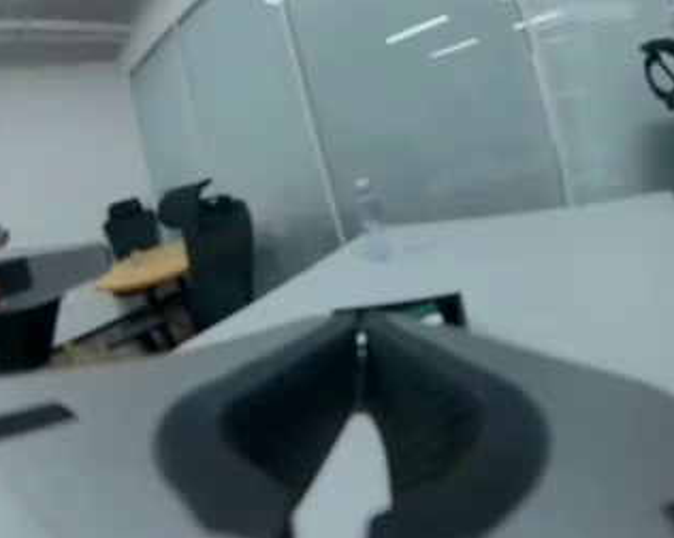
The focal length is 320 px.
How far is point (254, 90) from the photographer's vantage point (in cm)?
164.4

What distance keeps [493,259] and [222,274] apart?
831mm

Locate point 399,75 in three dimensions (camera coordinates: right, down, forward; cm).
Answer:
(26.2, -79.1, 114.3)

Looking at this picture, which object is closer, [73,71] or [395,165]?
[395,165]

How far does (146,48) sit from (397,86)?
2516 millimetres

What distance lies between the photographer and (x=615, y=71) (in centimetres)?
70.0

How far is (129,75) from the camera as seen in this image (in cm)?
259.6

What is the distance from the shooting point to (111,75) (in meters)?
2.614

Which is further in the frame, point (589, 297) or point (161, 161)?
point (161, 161)

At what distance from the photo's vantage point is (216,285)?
112.5 centimetres

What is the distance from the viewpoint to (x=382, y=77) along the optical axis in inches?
46.83

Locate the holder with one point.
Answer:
(414, 312)

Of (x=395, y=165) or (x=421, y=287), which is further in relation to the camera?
(x=395, y=165)

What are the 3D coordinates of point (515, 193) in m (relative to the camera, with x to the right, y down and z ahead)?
(0.689, -0.260, 1.108)

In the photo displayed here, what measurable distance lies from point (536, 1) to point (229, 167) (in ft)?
6.535

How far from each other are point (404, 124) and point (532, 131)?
1.732ft

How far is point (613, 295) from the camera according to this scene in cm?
42.6

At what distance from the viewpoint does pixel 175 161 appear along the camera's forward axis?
2.506m
